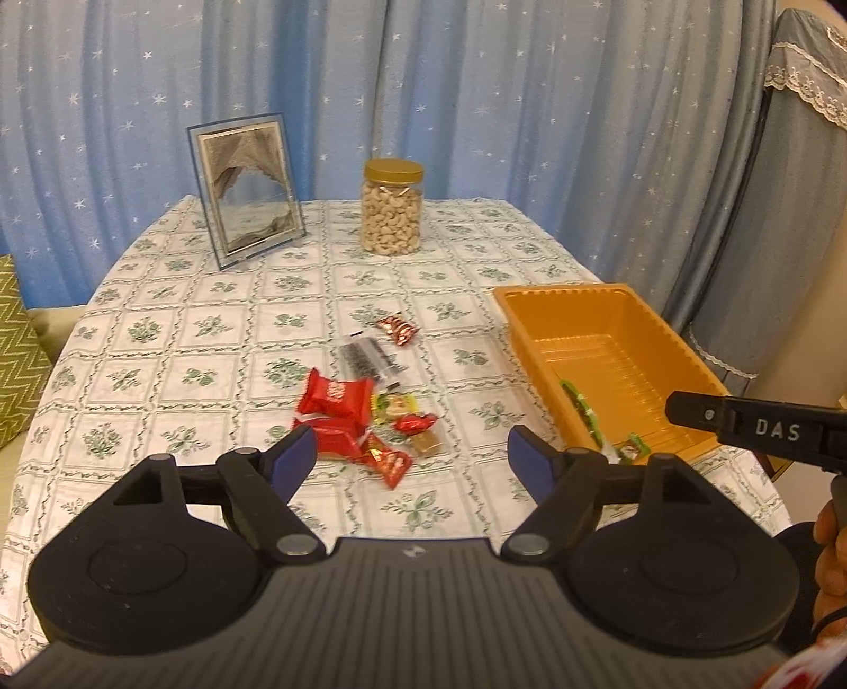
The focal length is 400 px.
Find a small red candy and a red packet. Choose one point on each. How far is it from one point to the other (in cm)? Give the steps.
Small red candy: pixel (410, 424), depth ≈ 34.1 cm
Red packet: pixel (333, 398), depth ≈ 34.9 cm
Offset across the image ≈ 7.2 cm
Depth offset = 34.9 - 34.1 = 0.8 cm
Distance = √(offset across the image² + depth offset²) = √(7.2² + 0.8²) = 7.2 cm
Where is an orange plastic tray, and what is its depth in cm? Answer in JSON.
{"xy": [598, 338], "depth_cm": 49.1}
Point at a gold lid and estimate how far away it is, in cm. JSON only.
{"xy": [386, 170], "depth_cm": 55.0}
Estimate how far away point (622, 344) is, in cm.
47.6
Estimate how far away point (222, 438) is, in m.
0.32
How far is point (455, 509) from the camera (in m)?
0.29
